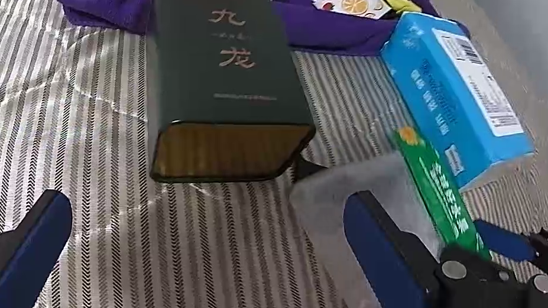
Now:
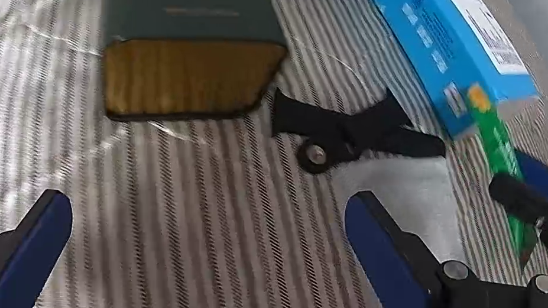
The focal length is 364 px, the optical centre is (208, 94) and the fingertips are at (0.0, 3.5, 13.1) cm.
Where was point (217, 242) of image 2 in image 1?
[246, 288]
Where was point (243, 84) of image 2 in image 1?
[273, 155]
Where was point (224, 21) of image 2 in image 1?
[264, 106]
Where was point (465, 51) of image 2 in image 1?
[465, 116]
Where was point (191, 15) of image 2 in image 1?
[236, 100]
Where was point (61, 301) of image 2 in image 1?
out of view
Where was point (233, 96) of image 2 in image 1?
[263, 164]
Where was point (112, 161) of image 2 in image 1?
[155, 215]
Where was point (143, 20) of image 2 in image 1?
[194, 103]
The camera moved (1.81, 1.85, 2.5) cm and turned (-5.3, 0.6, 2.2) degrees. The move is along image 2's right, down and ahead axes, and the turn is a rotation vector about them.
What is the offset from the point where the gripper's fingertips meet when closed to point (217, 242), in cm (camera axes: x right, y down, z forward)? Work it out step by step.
Same point in image 1: (246, 288)
Lens distortion: too large to triangulate
Estimated depth: about 15.9 cm
Right of the camera: about 0.4 cm
Down from the camera: about 6.9 cm
Offset = (right, down, depth) - fingertips = (0.4, 6.9, 15.9) - (0.0, 3.5, 13.1) = (0.4, 3.4, 2.8) cm
Is that point where the fingertips would close? no
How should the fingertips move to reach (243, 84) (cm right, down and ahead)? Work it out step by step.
Same point in image 1: (273, 155)
Lens distortion: too large to triangulate
Estimated depth: about 17.1 cm
Right of the camera = (x - centre x) * depth / focal length = (243 - 208) * 17.1 / 364 = 1.6 cm
Down from the camera = (y - centre y) * depth / focal length = (84 - 94) * 17.1 / 364 = -0.5 cm
Offset = (right, down, depth) - fingertips = (1.6, -0.5, 17.1) - (0.0, 3.5, 13.1) = (1.6, -4.0, 4.0) cm
Is that point where the fingertips would close? no
